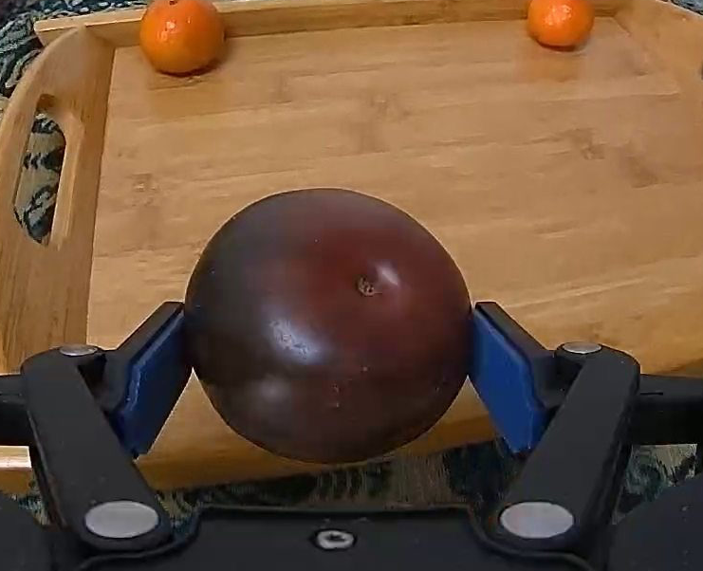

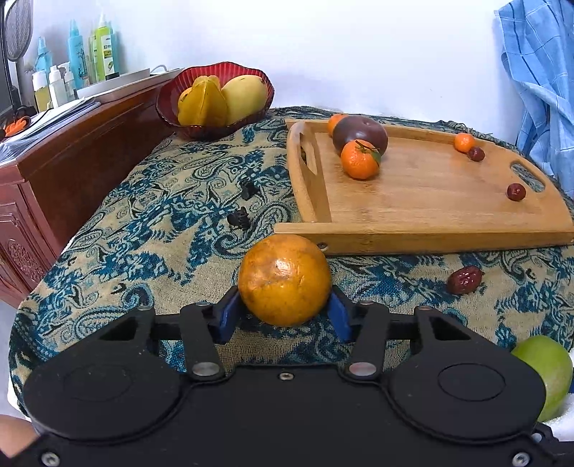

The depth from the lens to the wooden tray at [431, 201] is 23.5 cm.
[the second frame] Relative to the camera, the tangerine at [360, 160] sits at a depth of 24.7 cm.
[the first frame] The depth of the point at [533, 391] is 10.9 cm.
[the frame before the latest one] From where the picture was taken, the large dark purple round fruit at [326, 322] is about 12.9 cm away.
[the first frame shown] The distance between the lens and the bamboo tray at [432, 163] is 29.5 cm.
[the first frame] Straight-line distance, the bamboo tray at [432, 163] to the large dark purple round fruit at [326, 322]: 18.0 cm.
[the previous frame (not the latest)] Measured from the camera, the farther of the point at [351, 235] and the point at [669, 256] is the point at [669, 256].
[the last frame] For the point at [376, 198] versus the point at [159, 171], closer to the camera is the point at [376, 198].
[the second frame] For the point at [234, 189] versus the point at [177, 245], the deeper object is the point at [234, 189].
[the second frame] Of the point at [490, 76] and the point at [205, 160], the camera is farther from the point at [490, 76].
